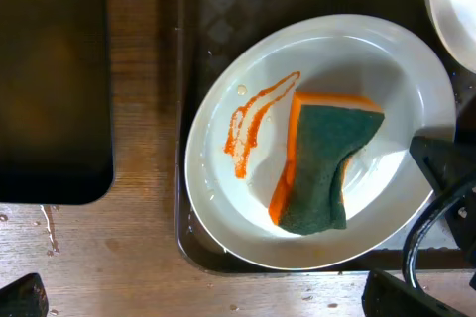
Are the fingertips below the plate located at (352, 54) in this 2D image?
Yes.
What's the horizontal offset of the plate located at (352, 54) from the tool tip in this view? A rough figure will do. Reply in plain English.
Roughly 10cm to the right.
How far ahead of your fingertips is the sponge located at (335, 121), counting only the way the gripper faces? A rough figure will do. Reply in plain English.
Roughly 13cm.
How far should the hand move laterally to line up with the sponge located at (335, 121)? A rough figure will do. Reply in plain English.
Maybe 8cm to the right.
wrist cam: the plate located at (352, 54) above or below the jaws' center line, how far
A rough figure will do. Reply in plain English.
You need 5cm up.
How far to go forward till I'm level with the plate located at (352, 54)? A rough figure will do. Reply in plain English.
Looks like 16cm.
